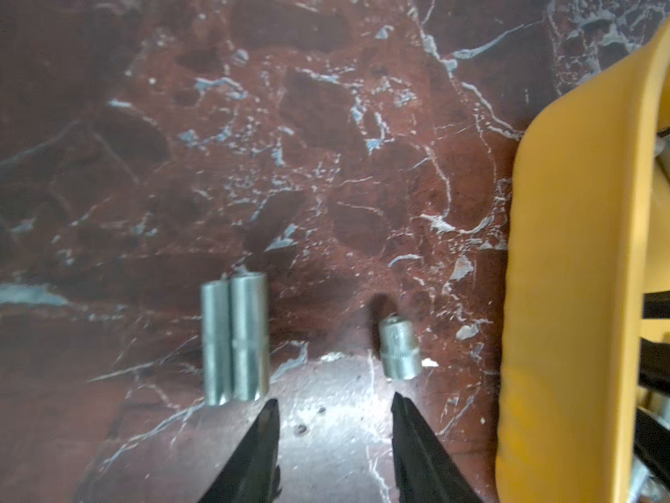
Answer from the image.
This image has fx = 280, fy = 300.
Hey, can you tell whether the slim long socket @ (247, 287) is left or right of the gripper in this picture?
Left
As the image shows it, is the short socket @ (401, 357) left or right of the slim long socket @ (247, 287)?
Right
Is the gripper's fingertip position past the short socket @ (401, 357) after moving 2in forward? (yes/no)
Yes
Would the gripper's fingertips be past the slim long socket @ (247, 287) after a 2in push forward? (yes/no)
Yes
